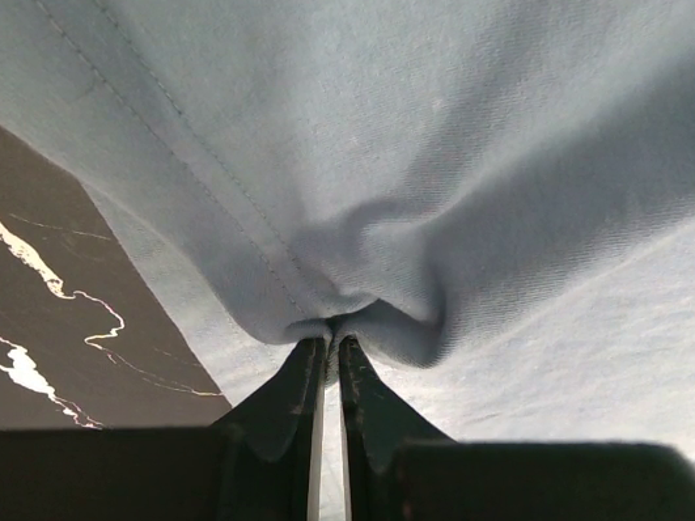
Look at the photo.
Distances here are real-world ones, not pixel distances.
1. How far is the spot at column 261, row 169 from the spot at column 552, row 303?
0.095 meters.
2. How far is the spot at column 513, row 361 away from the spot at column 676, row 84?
0.107 meters.
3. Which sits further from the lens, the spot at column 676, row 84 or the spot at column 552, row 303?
The spot at column 552, row 303.
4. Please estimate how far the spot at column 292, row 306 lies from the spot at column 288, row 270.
0.013 meters.
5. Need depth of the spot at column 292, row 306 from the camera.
0.149 meters.
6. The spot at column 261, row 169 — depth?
0.119 meters.
